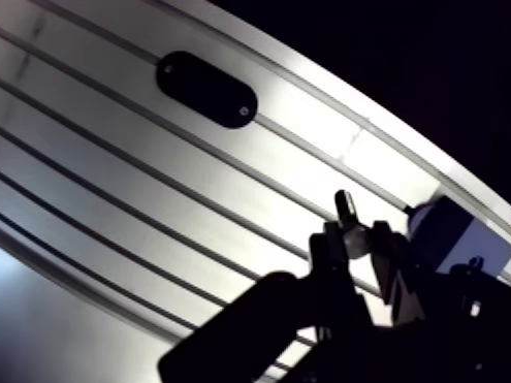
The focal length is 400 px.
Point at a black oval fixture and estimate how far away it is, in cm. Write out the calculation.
Location: (193, 83)
Edges: (195, 110), (217, 69)
Apparent size = √((217 - 195)² + (110 - 69)²) = 47 px
True size ≈ 4.3 cm
Distance = focal length × true size / apparent size = 400 × 4.3 / 47 = 36.6 cm
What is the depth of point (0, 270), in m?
0.393
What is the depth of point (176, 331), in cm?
44.8
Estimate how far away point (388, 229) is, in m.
0.163
